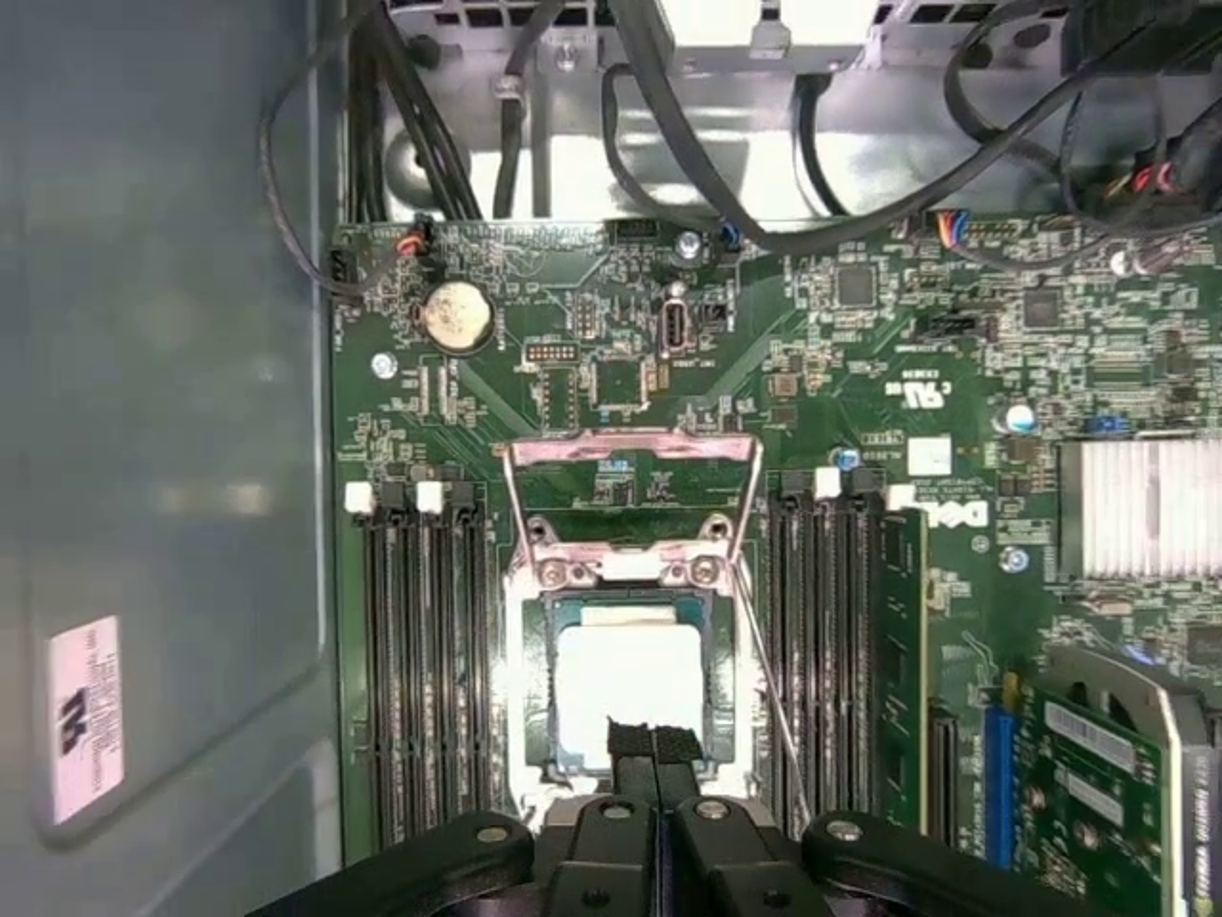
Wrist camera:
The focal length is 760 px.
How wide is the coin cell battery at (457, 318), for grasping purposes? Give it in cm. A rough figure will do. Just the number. 2
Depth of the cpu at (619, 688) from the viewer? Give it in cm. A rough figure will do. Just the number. 23
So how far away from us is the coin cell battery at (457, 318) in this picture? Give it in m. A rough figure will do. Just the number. 0.23
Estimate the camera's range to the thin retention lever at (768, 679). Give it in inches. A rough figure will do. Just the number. 9
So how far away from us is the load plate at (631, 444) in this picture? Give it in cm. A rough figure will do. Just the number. 23
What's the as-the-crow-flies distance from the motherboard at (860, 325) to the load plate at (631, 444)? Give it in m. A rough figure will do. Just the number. 0.08
